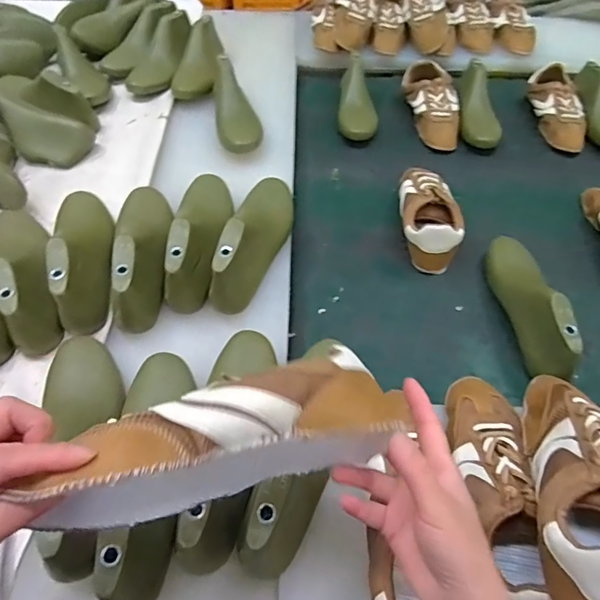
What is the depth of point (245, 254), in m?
0.608
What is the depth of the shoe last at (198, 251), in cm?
63.2
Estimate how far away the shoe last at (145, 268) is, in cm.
61.8
